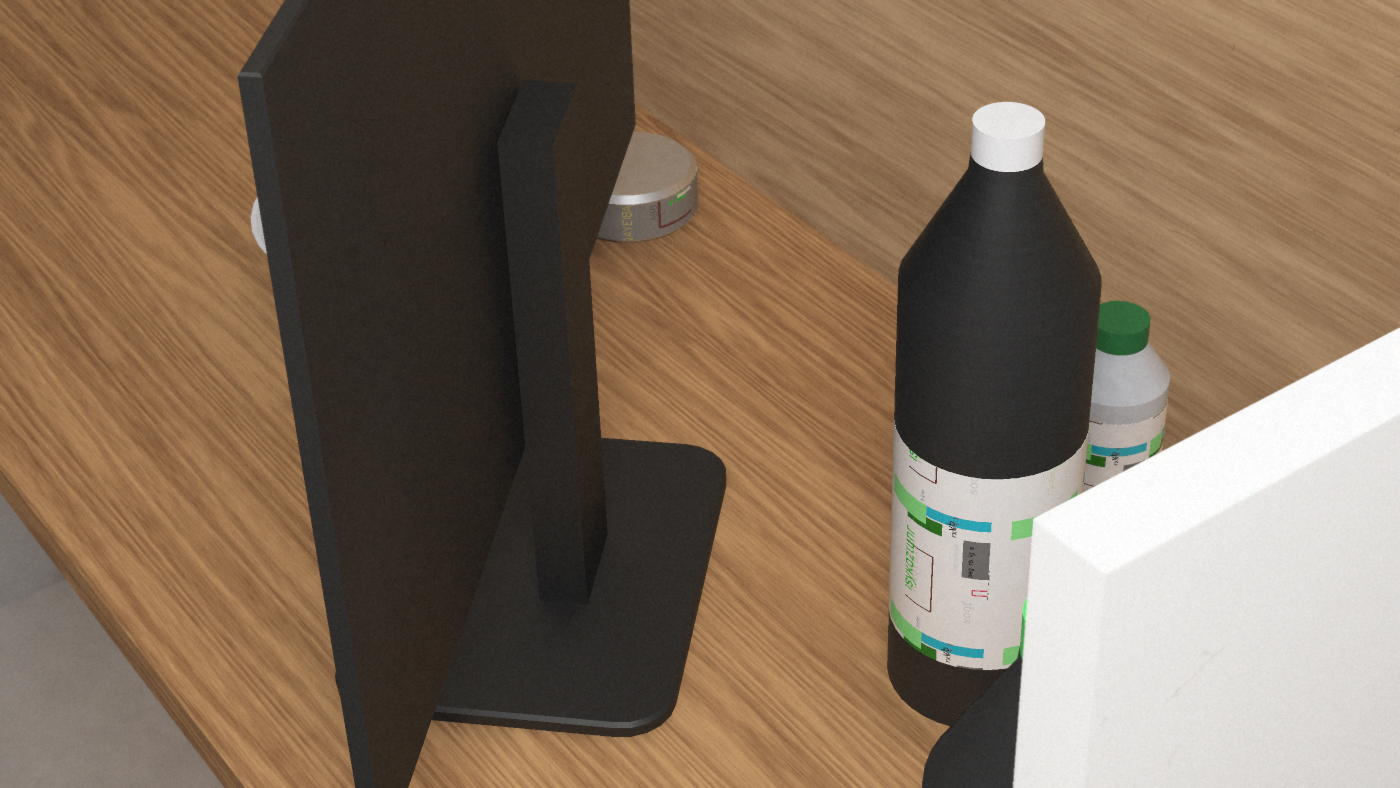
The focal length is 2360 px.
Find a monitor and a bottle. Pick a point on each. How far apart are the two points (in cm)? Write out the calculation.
Monitor: at (468, 370), depth ~ 101.7 cm
Bottle: at (984, 411), depth ~ 101.4 cm
Offset across the image ~ 22.3 cm
Depth offset = 101.7 - 101.4 = 0.3 cm
Total distance = sqrt(offset across the image**2 + depth offset**2) = sqrt(22.3**2 + 0.3**2) = 22.3 cm
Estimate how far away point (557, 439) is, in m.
1.13
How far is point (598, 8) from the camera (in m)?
1.25
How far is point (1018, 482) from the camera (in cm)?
103.7
